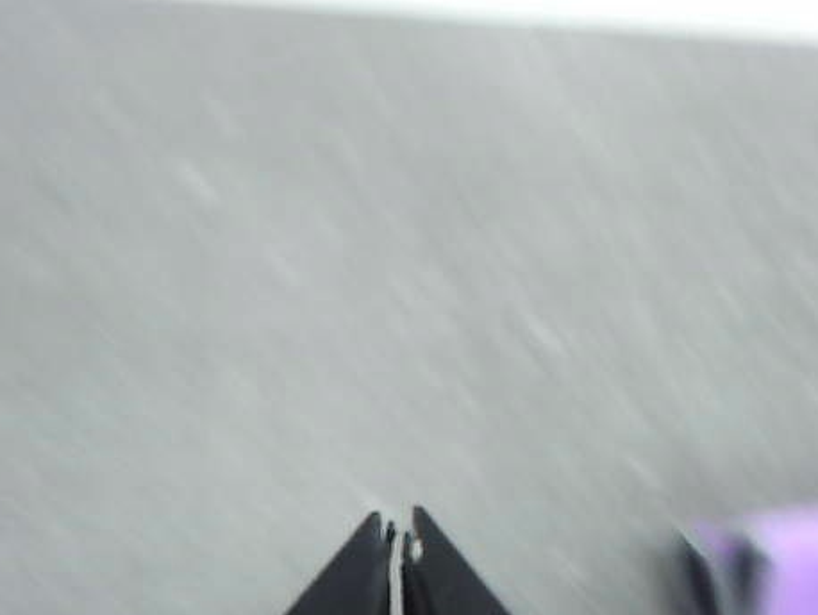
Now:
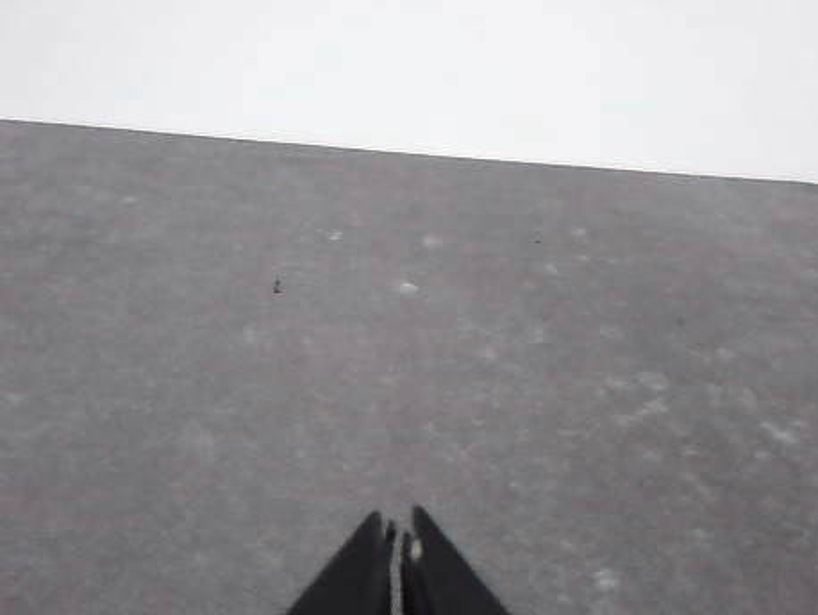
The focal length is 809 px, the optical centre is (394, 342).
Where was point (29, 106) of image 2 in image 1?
out of view
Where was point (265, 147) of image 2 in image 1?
out of view
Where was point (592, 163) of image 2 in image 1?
[396, 2]
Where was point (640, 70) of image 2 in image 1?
out of view
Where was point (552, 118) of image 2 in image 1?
out of view
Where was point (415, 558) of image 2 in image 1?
on the gripper
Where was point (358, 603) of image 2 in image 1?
on the gripper
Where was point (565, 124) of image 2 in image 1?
out of view
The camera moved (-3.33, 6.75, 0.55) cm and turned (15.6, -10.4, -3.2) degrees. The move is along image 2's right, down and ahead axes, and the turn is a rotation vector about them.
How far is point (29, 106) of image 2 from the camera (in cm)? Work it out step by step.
In image 1: out of view, so can't triangulate
Depth ~ 68.5 cm
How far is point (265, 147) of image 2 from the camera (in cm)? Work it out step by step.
In image 1: out of view, so can't triangulate
Depth ~ 70.3 cm
